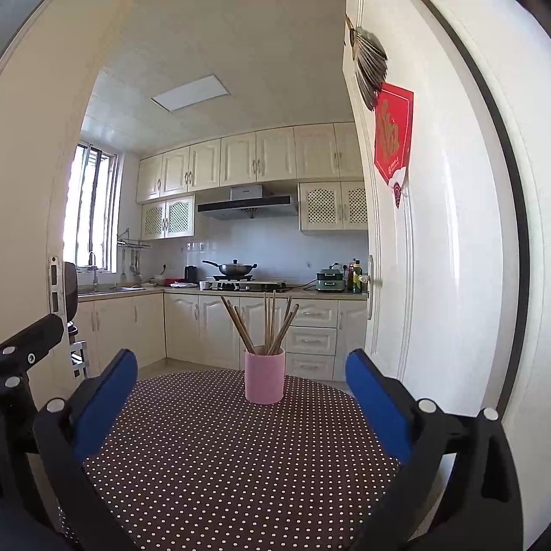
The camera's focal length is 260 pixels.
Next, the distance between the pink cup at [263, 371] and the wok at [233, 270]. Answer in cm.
approximately 195.9cm
